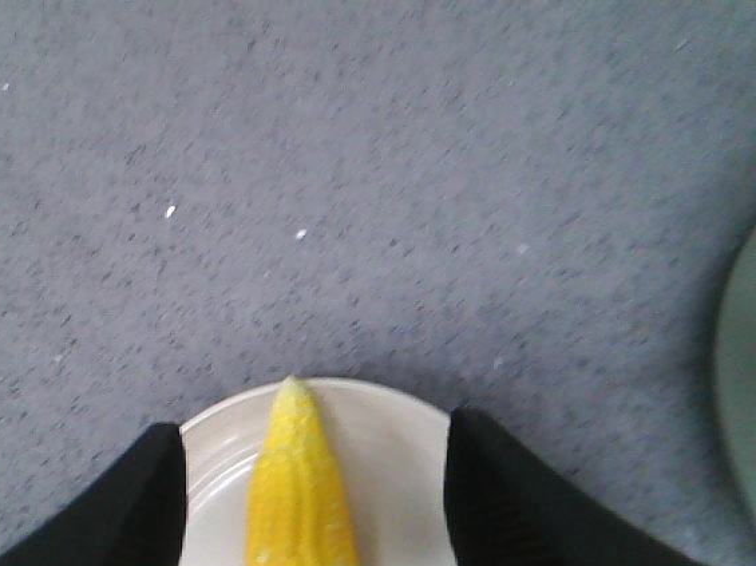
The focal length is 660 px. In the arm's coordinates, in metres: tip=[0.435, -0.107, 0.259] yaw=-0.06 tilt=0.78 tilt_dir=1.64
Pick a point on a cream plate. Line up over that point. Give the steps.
Cream plate: pixel (402, 482)
Going straight down, the gripper lands at: (354, 519)
Error right in the image: about 0.020 m
Error up in the image: about 0.016 m
Image right, in the arm's axes = (cos(yaw), sin(yaw)) = (cos(-0.06), sin(-0.06)) = (0.998, -0.060)
Image up, in the arm's axes = (-sin(yaw), cos(yaw)) = (0.060, 0.998)
Move = error right * image right + error up * image up = 0.020 * (0.998, -0.060) + 0.016 * (0.060, 0.998) = (0.021, 0.015) m
Goal = tip + move = (0.435, -0.107) + (0.021, 0.015) = (0.456, -0.092) m
Length of the move = sqrt(0.021^2 + 0.015^2) = 0.026 m
Lined up already (within 0.02 m)? 0.026 >= 0.02, so no
